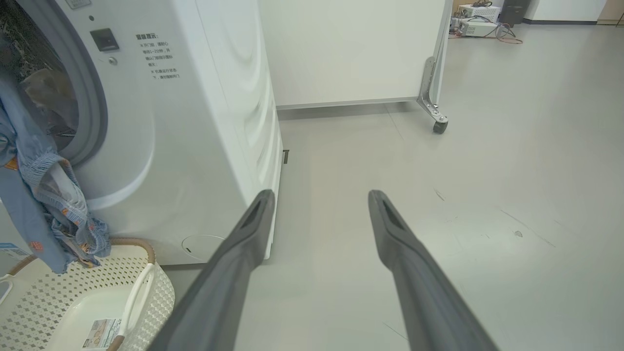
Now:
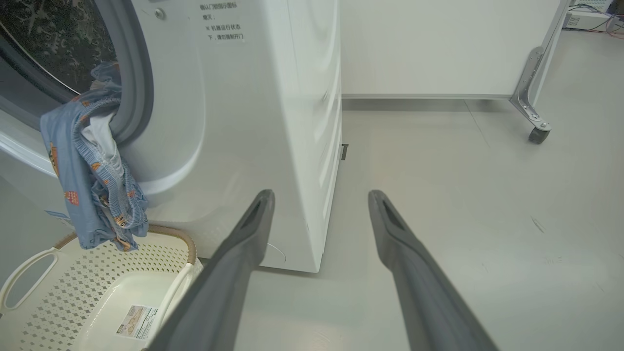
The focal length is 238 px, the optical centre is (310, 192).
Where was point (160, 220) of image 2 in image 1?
[114, 233]
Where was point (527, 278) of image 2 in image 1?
[433, 237]
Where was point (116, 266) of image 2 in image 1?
[73, 287]
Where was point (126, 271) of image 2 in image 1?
[83, 291]
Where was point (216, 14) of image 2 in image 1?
[158, 62]
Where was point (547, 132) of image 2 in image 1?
[445, 124]
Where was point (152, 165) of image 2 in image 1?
[103, 183]
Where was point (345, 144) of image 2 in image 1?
[286, 150]
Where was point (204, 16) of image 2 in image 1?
[149, 64]
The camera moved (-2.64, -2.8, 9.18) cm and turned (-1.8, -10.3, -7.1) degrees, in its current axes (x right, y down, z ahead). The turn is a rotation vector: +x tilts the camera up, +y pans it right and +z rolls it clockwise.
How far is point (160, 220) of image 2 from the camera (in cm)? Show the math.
Match in image 1: (114, 233)
Lens distortion: small
Without the rotation = (114, 233) rotated by (1.8, 10.3, 7.1) degrees = (175, 202)
Parallax in y = 202 - 220 = -18 px
Pixels from centre = 202 - 192 = 10 px
Depth = (focal length * move down - pixels from centre * move ahead) / parallax = (238 * (-2.8) - 10 * 9.18) / (-18) = (-666.4 - 91.8) / (-18) = -758.2 / (-18) = 42.1 cm
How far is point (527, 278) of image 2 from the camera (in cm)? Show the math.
Match in image 1: (433, 237)
Lens distortion: too large to triangulate
Estimated depth ≈ 43.9 cm
